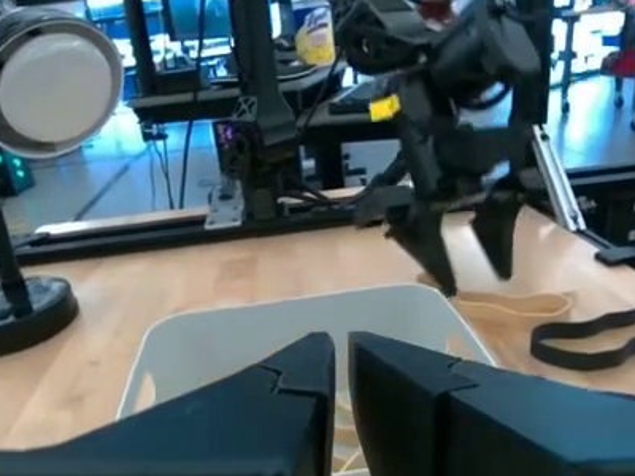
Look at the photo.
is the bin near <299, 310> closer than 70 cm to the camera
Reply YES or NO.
YES.

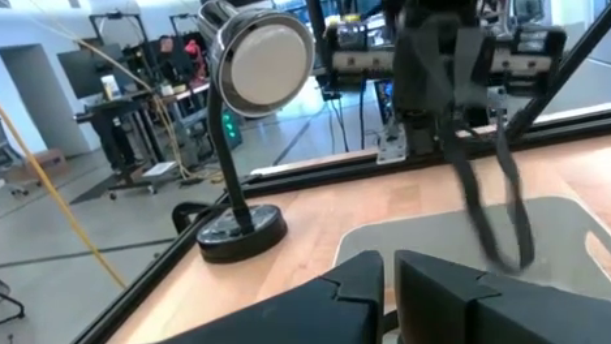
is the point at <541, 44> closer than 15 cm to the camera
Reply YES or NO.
NO.

